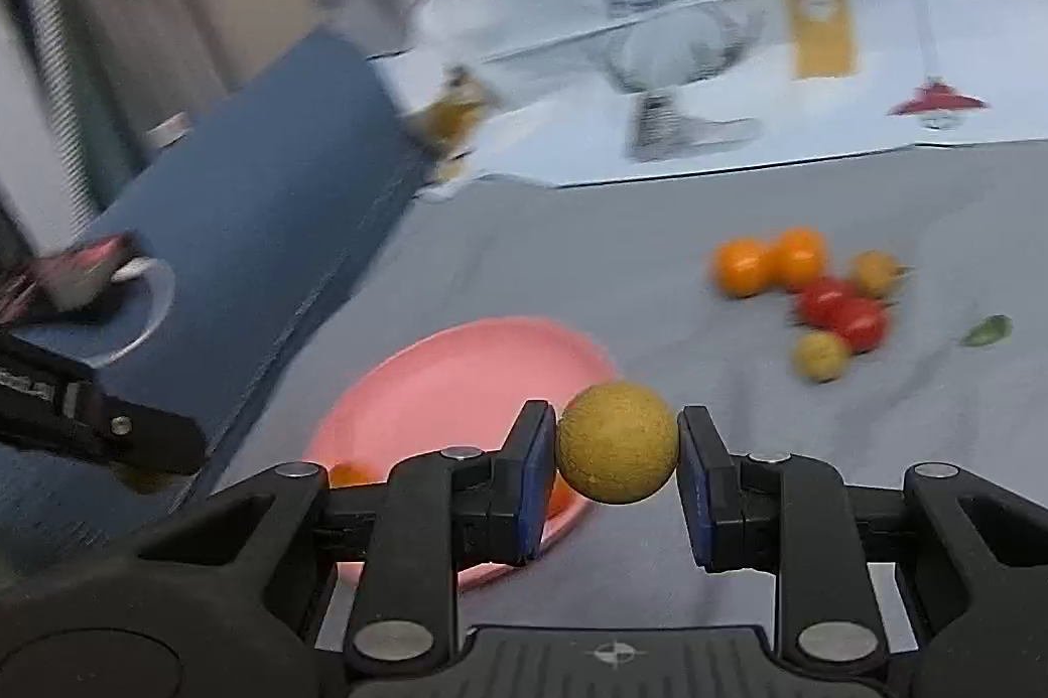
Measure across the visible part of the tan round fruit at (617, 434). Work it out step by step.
Physical size: about 2.2 cm
Edge pixels: (617, 382), (617, 504)
Size in the image = 504 - 382 = 122 px
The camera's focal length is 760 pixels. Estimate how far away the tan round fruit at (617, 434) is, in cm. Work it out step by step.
Depth = focal length * physical size / size in the image = 760 * 2.2 / 122 = 13.7 cm
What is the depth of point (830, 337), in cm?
40.6
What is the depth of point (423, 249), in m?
0.61
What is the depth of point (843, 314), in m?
0.42
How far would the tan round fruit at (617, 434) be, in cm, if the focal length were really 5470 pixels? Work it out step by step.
Depth = focal length * physical size / size in the image = 5470 * 2.2 / 122 = 98.6 cm
